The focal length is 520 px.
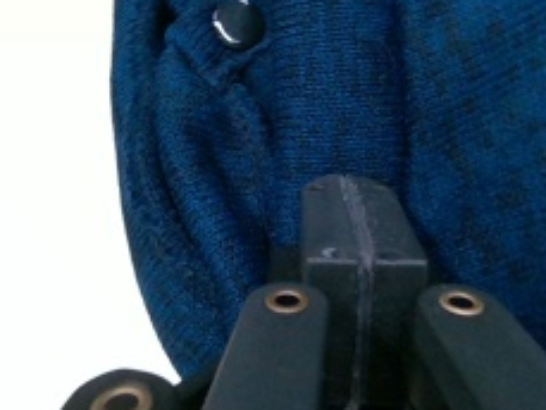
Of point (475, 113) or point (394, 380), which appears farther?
point (475, 113)

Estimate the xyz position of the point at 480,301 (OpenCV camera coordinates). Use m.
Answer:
(0.028, 0.013, 0.069)

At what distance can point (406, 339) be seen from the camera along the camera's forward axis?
76 millimetres

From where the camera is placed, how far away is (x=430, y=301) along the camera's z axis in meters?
0.069

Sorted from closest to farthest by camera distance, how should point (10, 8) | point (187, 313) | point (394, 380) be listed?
point (394, 380), point (187, 313), point (10, 8)

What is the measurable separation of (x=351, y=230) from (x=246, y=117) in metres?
0.056

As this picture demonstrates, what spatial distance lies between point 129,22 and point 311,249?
0.116 meters

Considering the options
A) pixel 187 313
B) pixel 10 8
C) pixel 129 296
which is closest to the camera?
pixel 187 313

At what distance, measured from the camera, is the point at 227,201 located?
0.117 metres

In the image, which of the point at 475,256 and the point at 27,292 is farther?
the point at 27,292

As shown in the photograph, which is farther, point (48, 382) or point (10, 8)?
point (10, 8)

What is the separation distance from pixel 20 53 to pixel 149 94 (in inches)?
2.62

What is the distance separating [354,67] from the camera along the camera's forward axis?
0.401 feet

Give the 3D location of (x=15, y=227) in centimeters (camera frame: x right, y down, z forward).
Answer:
(-7.1, 0.6, 14.6)

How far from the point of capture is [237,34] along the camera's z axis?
0.471ft

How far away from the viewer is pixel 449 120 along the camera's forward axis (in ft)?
0.398

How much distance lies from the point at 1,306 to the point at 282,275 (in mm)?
88

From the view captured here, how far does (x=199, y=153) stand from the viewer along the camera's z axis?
4.91 inches

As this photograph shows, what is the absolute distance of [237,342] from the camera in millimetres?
63

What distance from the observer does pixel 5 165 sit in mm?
157

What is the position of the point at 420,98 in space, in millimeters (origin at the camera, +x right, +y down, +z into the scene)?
(36, -26, 124)

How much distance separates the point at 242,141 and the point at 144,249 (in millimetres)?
36

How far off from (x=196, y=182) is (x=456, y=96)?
0.213ft
